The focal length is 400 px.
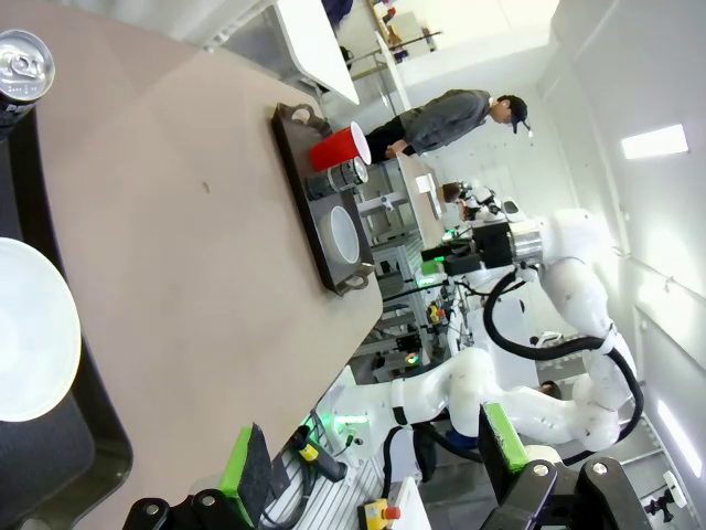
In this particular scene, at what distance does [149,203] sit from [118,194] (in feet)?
0.175

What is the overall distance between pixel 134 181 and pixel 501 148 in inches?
178.21

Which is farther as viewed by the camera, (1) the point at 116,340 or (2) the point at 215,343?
(2) the point at 215,343

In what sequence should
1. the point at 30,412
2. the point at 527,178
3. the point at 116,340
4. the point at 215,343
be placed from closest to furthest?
the point at 30,412
the point at 116,340
the point at 215,343
the point at 527,178

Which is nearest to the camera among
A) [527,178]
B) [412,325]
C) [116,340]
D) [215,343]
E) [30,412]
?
[30,412]

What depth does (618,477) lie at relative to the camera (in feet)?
0.237

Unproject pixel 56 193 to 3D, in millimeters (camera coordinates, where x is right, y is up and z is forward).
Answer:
(-260, 72, 292)

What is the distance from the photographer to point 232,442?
48.0 cm

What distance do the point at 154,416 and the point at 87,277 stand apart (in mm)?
157

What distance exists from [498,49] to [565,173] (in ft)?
5.495

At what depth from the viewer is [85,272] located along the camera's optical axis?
1.036 feet

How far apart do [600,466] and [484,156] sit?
4.680 meters

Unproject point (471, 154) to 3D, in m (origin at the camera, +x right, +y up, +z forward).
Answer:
(1.458, 1.368, 4.290)

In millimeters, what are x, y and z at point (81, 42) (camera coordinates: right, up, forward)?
(-295, 259, 325)

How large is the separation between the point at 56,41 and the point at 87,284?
0.263 m

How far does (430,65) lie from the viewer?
146.68 inches

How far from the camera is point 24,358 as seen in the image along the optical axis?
0.219 m

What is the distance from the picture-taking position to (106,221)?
13.98 inches

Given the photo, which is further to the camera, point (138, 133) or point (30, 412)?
point (138, 133)

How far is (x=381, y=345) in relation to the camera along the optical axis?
3012 mm

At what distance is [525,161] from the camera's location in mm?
4214

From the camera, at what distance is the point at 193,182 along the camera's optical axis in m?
0.535

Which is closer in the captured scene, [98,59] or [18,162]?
[18,162]
